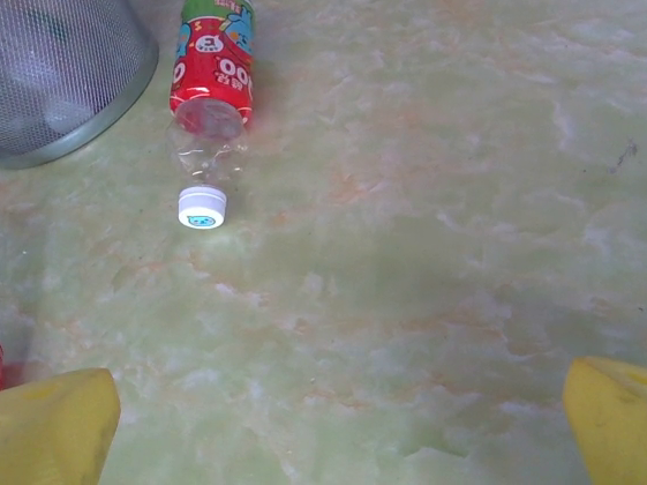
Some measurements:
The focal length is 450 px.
Prompt: What is the lateral distance, with direction, from the gripper tips to the white cap at (203, 204)? Measure in cm. Round it. Use signs: + is left.
Response: +8

Prompt: What is the lateral distance, with direction, from the gripper tips to the label at (216, 34)? Measure in cm. Round it. Count left as positive.
Response: +9

Prompt: Along the approach vector, what's the offset from the TCP to the white cap at (203, 204)? Measure in cm. Round it.
Response: 19

